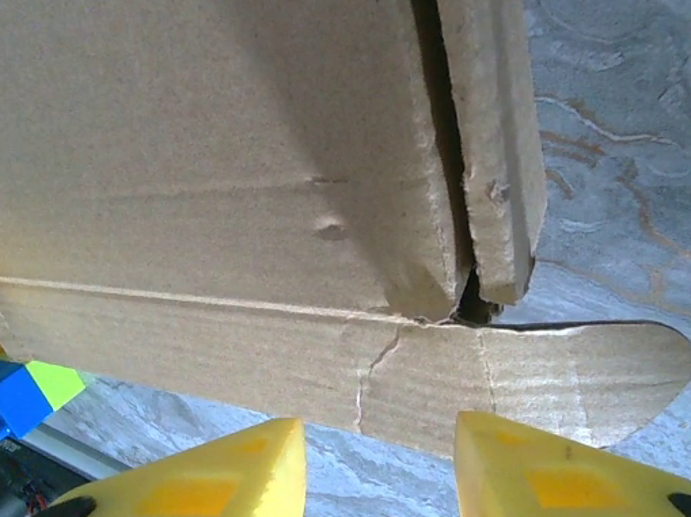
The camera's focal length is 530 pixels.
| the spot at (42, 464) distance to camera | 40.5 cm |
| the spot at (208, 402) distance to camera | 24.1 cm |
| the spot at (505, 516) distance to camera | 6.2 cm |
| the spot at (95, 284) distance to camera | 16.4 cm |
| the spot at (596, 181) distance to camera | 10.8 cm |
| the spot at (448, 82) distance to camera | 7.6 cm |
